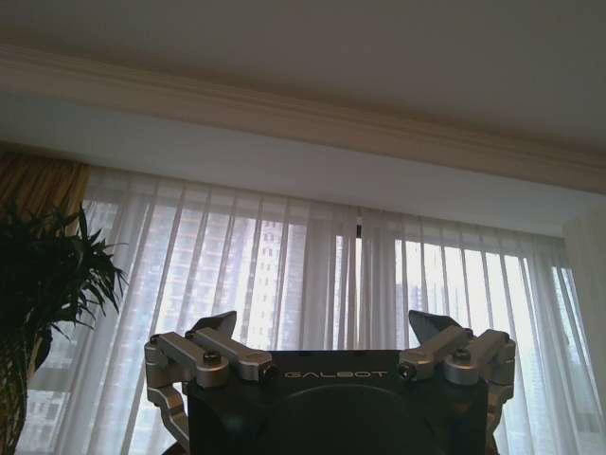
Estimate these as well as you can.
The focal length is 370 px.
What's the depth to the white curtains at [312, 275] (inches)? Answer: approx. 102.8 inches
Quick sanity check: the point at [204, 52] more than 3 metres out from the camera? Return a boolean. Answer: false
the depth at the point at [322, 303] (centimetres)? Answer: approx. 254.8 centimetres
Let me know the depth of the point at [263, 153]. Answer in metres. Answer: approx. 2.096 metres
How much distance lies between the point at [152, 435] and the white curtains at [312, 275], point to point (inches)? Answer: approx. 53.1 inches
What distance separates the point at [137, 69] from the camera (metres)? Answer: approx. 1.867 metres
